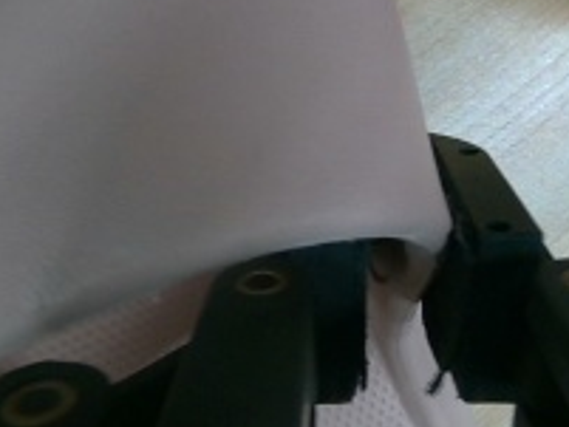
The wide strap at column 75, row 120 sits 0.103 m from the camera.
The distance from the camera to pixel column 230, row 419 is 0.058 m.
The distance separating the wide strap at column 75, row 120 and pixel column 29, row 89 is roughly 0.010 m.
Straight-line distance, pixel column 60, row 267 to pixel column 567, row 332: 0.072 m.
